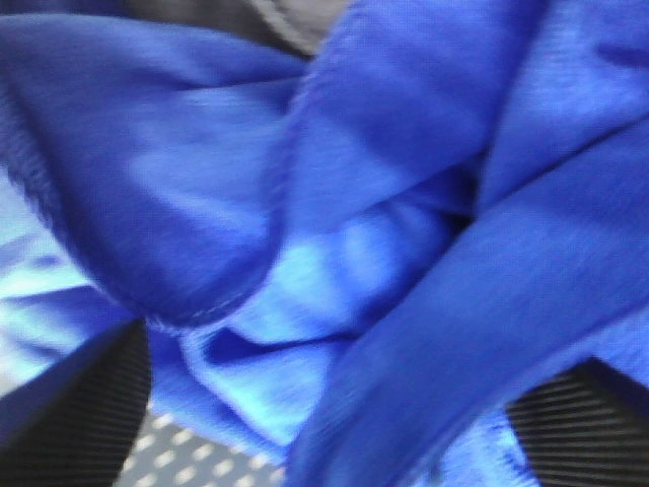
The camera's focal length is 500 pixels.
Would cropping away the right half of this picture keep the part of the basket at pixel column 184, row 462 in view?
yes
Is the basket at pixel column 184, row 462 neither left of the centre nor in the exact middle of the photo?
no
